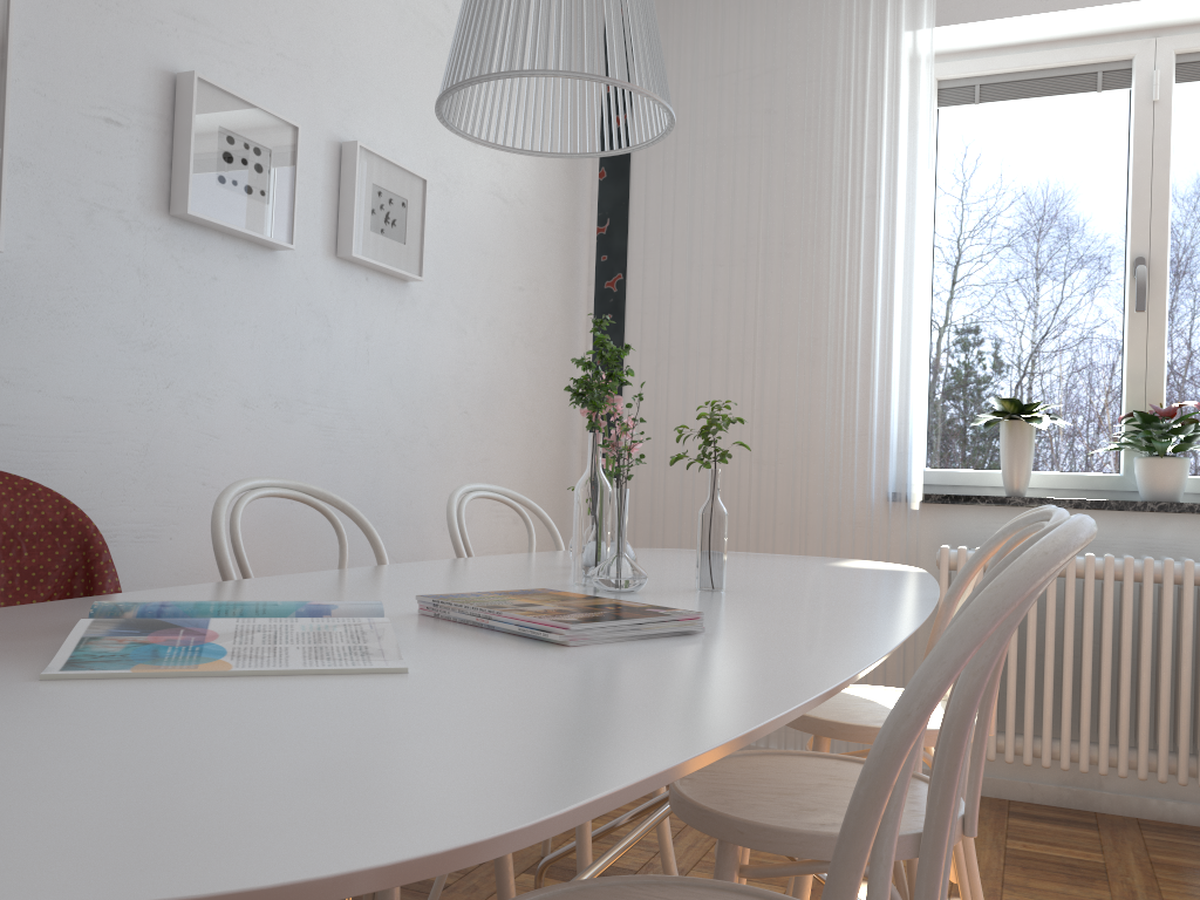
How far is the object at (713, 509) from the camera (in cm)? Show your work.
Endpoints: (732, 403), (699, 589)
Actual size ≈ 29.1 cm
Size in pixels = √((732 - 699)² + (589 - 403)²) = 189 px
Focal length ≈ 1040 px
Distance from the camera = focal length × actual size / size in pixels = 1040 × 29.1 / 189 = 160.1 cm
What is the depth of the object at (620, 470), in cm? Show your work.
Endpoints: (620, 395), (618, 592)
Actual size ≈ 28.8 cm
Size in pixels = √((620 - 618)² + (592 - 395)²) = 197 px
Distance from the camera = focal length × actual size / size in pixels = 1040 × 28.8 / 197 = 152.0 cm
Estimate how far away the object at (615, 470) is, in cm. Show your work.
Endpoints: (606, 366), (621, 582)
Actual size ≈ 37.0 cm
Size in pixels = √((621 - 606)² + (582 - 366)²) = 217 px
Distance from the camera = focal length × actual size / size in pixels = 1040 × 37.0 / 217 = 177.3 cm
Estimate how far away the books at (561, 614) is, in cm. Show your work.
Endpoints: (417, 595), (674, 634)
Actual size ≈ 28.9 cm
Size in pixels = √((674 - 417)² + (634 - 595)²) = 260 px
Distance from the camera = focal length × actual size / size in pixels = 1040 × 28.9 / 260 = 115.6 cm
